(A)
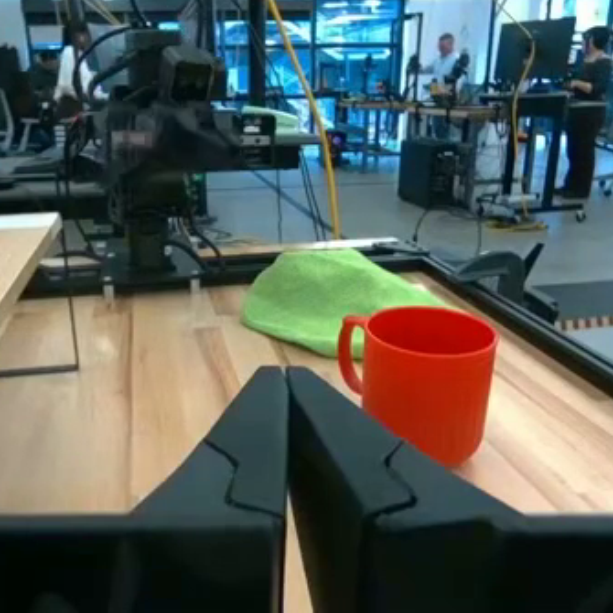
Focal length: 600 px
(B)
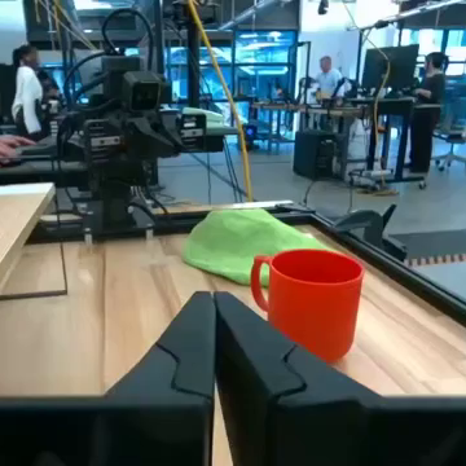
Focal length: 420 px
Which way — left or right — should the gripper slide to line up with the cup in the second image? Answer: Right
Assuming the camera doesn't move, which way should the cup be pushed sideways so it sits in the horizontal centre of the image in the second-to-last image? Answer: Left
